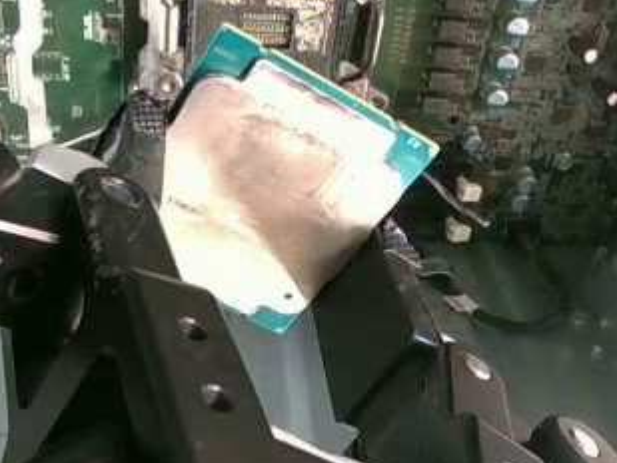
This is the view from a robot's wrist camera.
Q: What is the direct line distance between the spot at pixel 260,72 and the spot at pixel 138,82?
1. 178 mm
2. 548 mm
3. 960 mm
4. 312 mm
A: 1
Q: Estimate the distance between the camera and the spot at pixel 138,82.
1. 298 mm
2. 524 mm
A: 1
Q: Find the distance between the spot at pixel 592,406 and the spot at pixel 64,382.
1. 387 mm
2. 89 mm
3. 237 mm
4. 145 mm
A: 3
Q: Which one's nearer, the spot at pixel 456,392 or the spot at pixel 264,218?
1. the spot at pixel 456,392
2. the spot at pixel 264,218
A: 1
Q: I want to know how far the spot at pixel 260,72 is from the camera.
1. 233 mm
2. 132 mm
A: 2
Q: Camera distance of the spot at pixel 592,406?
1. 289 mm
2. 138 mm
A: 1
Q: what is distance of the spot at pixel 64,382 to the camera
1. 144 mm
2. 62 mm
3. 94 mm
4. 219 mm
A: 3
Q: Estimate the distance between the camera and the spot at pixel 208,156.
1. 254 mm
2. 136 mm
3. 72 mm
A: 2
